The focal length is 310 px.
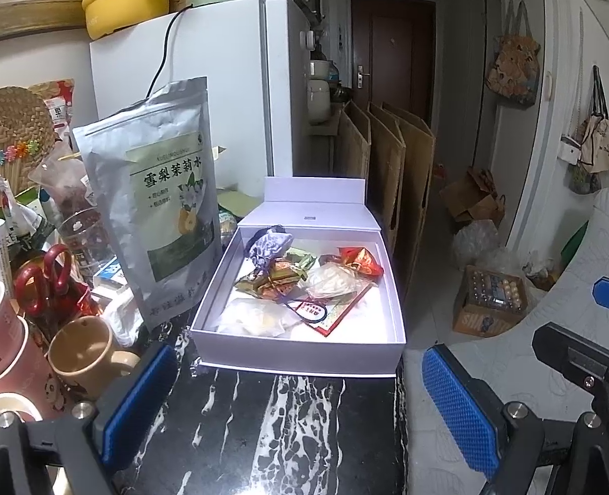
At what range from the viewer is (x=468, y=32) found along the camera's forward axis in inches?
78.62

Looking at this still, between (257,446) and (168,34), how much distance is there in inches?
29.00

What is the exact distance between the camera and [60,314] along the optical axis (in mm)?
280

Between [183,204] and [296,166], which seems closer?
[183,204]

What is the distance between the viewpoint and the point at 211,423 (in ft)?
0.87

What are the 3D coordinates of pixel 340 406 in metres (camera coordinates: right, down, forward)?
(0.037, 0.161, 0.284)

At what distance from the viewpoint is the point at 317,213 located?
55.6 cm

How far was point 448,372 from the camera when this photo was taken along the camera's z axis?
86 millimetres

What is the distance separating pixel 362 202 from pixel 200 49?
487 mm

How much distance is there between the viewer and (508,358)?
0.51m

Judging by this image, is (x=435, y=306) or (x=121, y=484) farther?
(x=435, y=306)

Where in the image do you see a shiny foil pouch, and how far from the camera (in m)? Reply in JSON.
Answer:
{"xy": [158, 198], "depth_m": 0.320}

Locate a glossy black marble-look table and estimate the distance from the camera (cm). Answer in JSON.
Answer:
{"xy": [258, 460], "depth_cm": 23.4}

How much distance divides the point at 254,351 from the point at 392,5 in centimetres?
353.9

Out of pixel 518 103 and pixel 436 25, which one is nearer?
pixel 518 103

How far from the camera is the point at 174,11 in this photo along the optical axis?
0.56 metres

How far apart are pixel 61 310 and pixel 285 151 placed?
51.6 centimetres

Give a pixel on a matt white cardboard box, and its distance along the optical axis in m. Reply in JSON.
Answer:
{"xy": [298, 359], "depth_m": 0.304}

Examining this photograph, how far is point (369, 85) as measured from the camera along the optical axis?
9.863 ft

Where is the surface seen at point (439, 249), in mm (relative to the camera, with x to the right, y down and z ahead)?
(854, 10, 1823)
